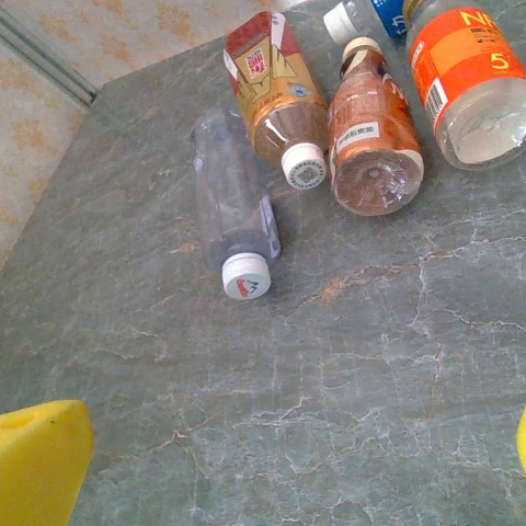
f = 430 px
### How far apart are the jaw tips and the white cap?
My estimate: 7.7in.

